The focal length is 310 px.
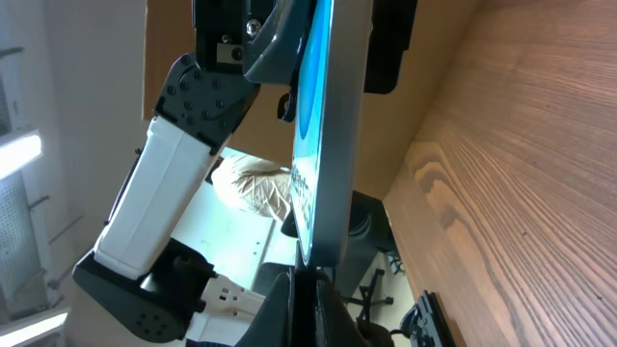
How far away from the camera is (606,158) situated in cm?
31.2

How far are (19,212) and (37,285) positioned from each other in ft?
2.594

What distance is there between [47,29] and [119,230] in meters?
2.994

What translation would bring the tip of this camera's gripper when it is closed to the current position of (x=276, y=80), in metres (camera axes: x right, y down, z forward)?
(-0.012, -0.073, 0.037)

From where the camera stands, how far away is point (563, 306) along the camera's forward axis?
1.020ft

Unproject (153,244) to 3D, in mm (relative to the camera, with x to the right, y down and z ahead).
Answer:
(-150, 71, 308)

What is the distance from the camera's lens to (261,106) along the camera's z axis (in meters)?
0.854

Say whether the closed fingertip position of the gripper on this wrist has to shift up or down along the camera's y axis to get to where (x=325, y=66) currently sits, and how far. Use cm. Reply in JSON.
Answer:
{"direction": "up", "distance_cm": 5.4}

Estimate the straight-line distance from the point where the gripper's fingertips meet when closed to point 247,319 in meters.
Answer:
0.302

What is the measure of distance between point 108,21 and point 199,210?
5.804 feet

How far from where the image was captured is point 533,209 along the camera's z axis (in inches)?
14.95

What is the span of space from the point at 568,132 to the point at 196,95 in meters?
0.412

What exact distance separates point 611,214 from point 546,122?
5.89 inches

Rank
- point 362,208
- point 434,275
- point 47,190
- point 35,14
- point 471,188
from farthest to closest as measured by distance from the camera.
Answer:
point 47,190 > point 35,14 > point 362,208 > point 434,275 > point 471,188

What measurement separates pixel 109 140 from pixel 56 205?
0.794m

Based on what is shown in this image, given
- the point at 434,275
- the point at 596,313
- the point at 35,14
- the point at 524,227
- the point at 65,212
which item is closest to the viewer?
the point at 596,313

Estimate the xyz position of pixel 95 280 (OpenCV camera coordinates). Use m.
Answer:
(-0.208, 0.108, 0.308)

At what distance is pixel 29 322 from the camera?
2.715m

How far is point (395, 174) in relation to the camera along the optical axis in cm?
86.9

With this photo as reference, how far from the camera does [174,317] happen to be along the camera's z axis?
0.326 metres

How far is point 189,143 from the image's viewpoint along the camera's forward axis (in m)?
0.263

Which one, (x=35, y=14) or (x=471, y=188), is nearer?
(x=471, y=188)

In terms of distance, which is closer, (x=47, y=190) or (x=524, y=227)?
(x=524, y=227)

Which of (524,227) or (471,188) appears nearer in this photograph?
(524,227)

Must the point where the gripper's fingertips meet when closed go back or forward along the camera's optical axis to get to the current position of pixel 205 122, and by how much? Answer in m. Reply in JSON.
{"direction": "forward", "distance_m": 0.158}

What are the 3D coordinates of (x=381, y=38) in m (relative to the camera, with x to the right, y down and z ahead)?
(0.035, -0.062, 0.143)

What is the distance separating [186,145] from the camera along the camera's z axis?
26.5 centimetres
